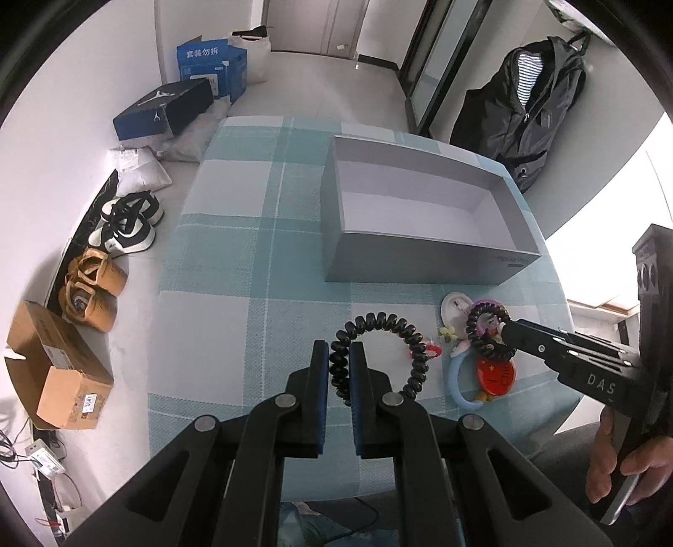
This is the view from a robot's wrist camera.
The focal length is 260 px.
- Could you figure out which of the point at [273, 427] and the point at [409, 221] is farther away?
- The point at [409, 221]
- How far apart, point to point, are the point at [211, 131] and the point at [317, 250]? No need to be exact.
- 87 cm
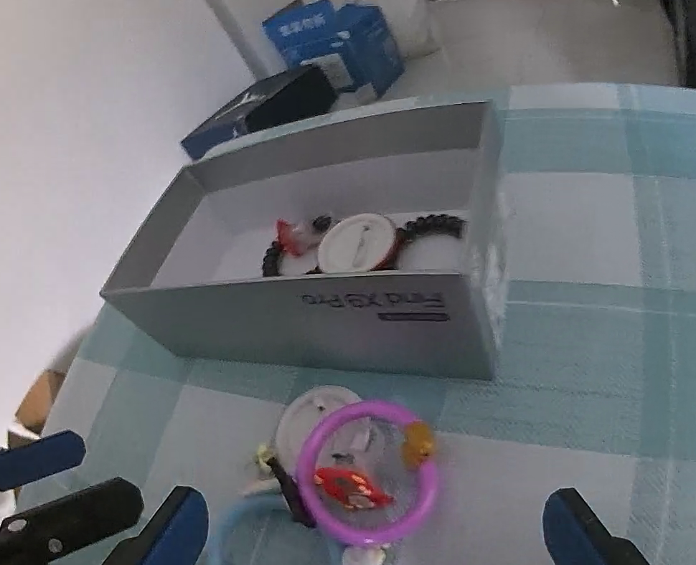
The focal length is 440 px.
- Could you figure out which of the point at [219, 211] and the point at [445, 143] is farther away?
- The point at [219, 211]
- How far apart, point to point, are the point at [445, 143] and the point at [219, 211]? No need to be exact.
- 15 cm
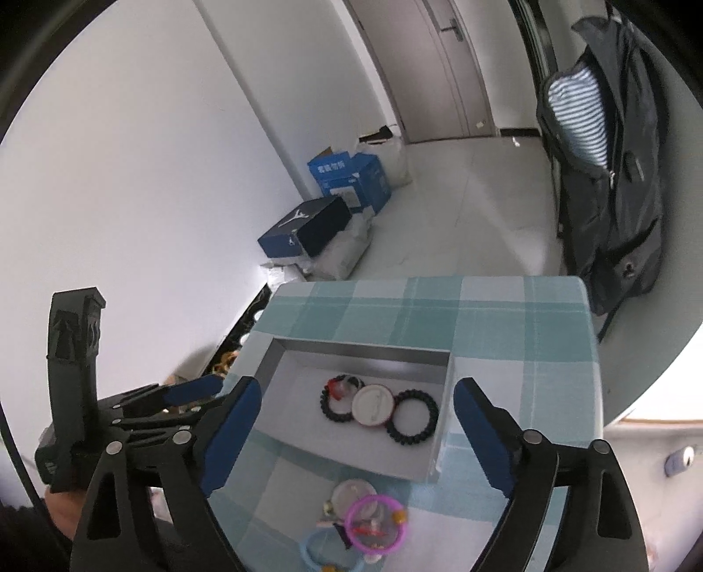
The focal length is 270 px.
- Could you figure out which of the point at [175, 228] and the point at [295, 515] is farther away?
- The point at [175, 228]
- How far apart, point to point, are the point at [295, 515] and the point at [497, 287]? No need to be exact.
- 32 cm
